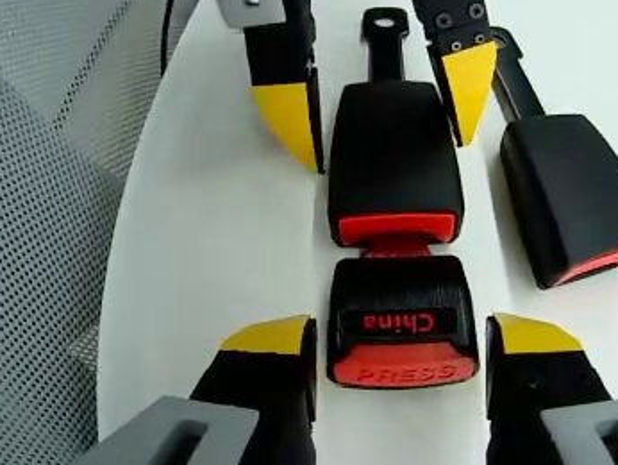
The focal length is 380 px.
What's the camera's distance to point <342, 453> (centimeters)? Its depth is about 12.9 centimeters.
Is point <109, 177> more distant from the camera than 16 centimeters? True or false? True.
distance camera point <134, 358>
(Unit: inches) About 6.1 inches from the camera.
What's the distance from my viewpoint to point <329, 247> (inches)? Estimated at 6.4 inches.
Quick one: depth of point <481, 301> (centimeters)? Roughly 14.1 centimeters.
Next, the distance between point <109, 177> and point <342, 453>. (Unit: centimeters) ~18.5 centimeters
